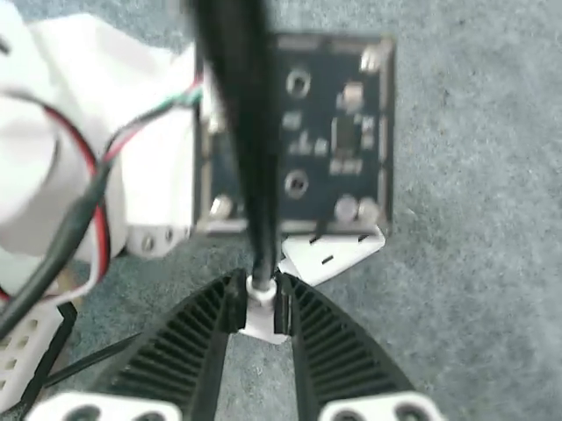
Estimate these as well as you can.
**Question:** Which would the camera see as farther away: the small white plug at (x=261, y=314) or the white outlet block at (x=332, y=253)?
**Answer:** the white outlet block

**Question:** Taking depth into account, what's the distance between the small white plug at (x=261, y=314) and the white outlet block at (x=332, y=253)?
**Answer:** 9.8 cm

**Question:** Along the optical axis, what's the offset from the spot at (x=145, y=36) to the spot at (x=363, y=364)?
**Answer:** -16.2 cm

